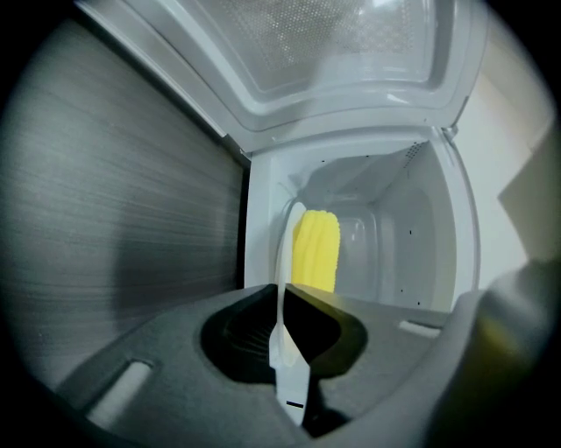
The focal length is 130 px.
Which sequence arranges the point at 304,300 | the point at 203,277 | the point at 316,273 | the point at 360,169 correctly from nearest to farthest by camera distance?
the point at 304,300
the point at 203,277
the point at 316,273
the point at 360,169

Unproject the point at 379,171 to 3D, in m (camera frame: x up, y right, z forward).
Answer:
(0.084, 0.163, 0.182)

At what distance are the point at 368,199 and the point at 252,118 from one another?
1.056 feet

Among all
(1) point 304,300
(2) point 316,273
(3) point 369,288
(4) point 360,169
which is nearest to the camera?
(1) point 304,300

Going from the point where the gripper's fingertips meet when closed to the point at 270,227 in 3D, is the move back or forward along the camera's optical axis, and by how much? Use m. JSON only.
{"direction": "forward", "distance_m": 0.021}

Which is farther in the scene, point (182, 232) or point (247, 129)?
point (247, 129)

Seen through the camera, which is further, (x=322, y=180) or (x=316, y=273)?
(x=322, y=180)

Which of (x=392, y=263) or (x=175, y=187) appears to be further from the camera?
(x=392, y=263)

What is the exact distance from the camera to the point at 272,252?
0.424 feet

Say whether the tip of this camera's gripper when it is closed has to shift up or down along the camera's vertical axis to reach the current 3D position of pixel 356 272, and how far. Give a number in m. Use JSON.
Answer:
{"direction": "down", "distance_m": 0.084}

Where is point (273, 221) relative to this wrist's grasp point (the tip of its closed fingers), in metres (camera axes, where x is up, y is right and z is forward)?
(0.054, -0.015, 0.029)

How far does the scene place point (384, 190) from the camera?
0.234m

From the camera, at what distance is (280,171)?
15.4 centimetres

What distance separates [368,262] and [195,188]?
0.398m

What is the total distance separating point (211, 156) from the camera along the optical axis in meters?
0.114

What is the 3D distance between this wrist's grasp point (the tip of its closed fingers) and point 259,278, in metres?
0.032

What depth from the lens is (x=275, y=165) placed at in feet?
0.473

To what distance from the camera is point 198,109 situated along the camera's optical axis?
0.083m

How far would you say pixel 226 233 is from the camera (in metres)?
0.131

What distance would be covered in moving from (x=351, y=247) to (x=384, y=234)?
95mm

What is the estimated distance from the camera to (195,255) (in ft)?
0.318

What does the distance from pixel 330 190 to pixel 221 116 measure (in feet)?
0.854

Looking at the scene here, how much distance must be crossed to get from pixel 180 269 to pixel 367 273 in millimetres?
396

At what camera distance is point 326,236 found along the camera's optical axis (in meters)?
0.139

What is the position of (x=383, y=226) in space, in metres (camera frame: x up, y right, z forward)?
(-0.009, 0.252, 0.276)

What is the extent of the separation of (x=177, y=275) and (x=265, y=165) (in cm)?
13.4

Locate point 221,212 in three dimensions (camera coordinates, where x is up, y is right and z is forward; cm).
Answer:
(1.1, -6.0, 12.7)
